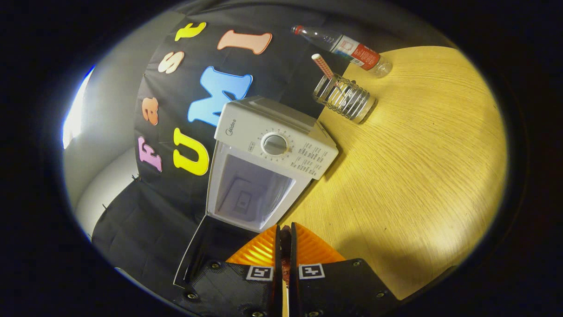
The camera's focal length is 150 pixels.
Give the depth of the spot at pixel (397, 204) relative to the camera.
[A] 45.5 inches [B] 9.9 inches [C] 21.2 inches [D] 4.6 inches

D

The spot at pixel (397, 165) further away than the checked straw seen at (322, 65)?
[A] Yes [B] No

B

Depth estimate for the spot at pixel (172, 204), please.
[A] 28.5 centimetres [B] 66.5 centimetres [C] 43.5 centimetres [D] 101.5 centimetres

D

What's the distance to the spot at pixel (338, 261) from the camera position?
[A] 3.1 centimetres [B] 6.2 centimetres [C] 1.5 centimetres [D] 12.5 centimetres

B

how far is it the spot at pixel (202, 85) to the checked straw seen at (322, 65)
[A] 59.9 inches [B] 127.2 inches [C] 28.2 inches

C

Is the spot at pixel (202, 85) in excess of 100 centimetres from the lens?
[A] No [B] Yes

A

